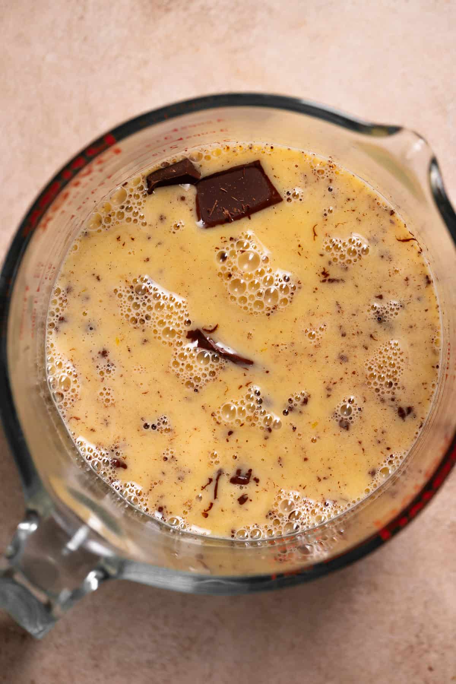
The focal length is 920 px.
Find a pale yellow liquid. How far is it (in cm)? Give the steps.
Location: (263, 328)
Edge pixels: (53, 388), (435, 306)
Size in the image = √((435 - 53)² + (388 - 306)²) = 391 px
Actual size ≈ 12.4 cm
Distance = focal length × actual size / size in the image = 920 × 12.4 / 391 = 29.2 cm
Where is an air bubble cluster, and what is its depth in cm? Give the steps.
Location: (290, 516)
Edge pixels: (232, 534), (346, 507)
Size in the image = √((346 - 232)² + (534 - 507)²) = 117 px
Actual size ≈ 3.7 cm
Distance = focal length × actual size / size in the image = 920 × 3.7 / 117 = 29.1 cm
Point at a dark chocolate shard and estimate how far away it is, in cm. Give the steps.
Location: (234, 194)
Edge pixels: (196, 207), (271, 182)
Size in the image = √((271 - 196)² + (207 - 182)²) = 79 px
Actual size ≈ 2.5 cm
Distance = focal length × actual size / size in the image = 920 × 2.5 / 79 = 29.1 cm
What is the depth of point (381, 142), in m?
0.26
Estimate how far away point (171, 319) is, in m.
0.29
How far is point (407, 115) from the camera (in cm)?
30.5
